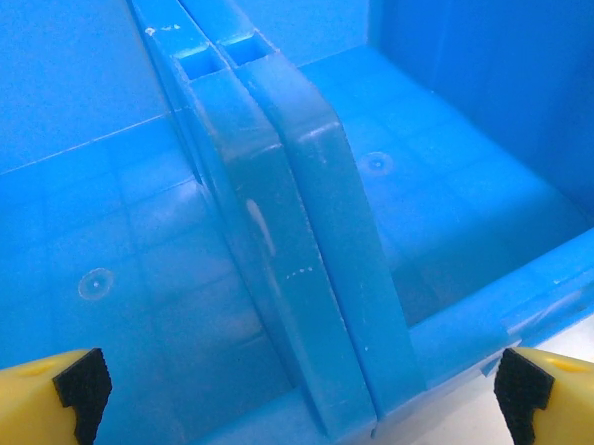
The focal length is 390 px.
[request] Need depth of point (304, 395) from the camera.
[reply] 8.8 centimetres
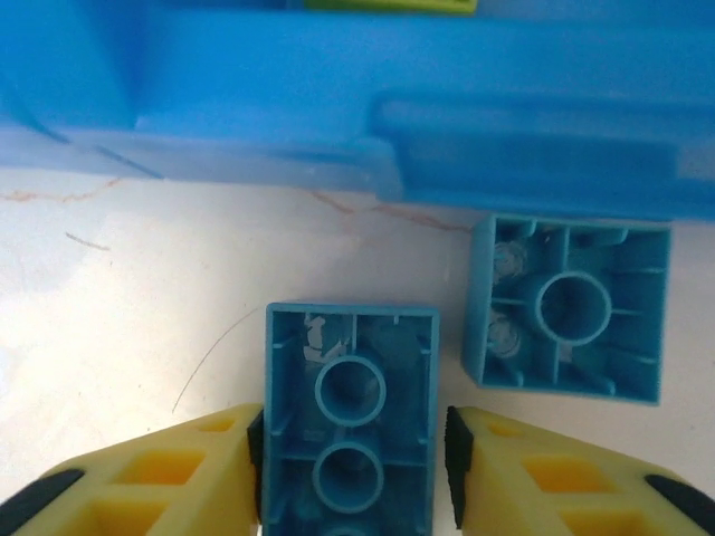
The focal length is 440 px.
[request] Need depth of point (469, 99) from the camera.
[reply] 5.1 centimetres
